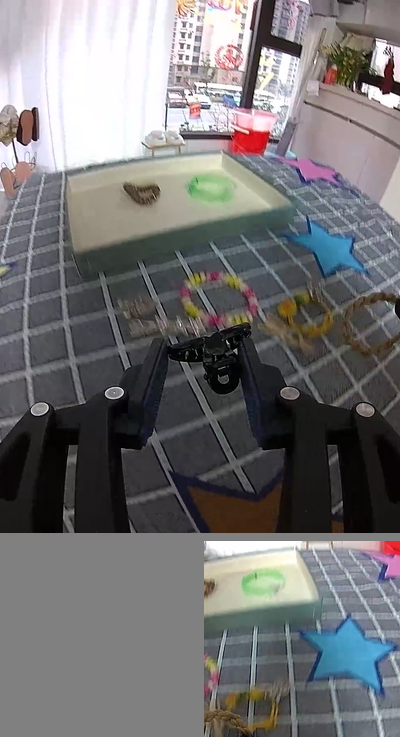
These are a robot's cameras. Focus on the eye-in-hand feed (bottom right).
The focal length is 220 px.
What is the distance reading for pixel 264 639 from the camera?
0.286m

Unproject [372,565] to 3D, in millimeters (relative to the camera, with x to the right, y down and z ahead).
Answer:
(160, -163, 457)

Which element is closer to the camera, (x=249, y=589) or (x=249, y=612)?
(x=249, y=612)

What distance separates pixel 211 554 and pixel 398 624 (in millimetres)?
1951

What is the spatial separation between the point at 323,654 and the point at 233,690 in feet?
0.367

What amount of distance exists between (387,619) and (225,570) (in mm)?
324

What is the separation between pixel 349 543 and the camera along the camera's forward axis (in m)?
1.939

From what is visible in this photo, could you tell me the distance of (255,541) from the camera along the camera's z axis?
1806 mm

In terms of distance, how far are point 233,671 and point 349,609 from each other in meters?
0.194

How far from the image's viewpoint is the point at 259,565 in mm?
441

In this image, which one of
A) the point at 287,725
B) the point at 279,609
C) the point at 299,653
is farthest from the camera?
the point at 279,609

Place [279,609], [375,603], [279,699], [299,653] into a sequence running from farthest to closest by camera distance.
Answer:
[375,603]
[279,609]
[299,653]
[279,699]

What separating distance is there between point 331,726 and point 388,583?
1.014ft

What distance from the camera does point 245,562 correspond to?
0.434m

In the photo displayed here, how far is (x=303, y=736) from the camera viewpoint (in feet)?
0.629

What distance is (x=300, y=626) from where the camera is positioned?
1.001ft

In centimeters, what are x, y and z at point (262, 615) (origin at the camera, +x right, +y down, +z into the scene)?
(-5.1, -3.1, 29.0)

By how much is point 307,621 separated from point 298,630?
0.022 m

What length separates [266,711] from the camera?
210 millimetres

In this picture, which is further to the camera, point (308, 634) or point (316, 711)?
point (308, 634)

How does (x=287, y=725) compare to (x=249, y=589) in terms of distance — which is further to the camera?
(x=249, y=589)

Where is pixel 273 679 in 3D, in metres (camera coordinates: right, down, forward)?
(-0.031, 0.043, 0.240)

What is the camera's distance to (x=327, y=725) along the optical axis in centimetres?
20.0
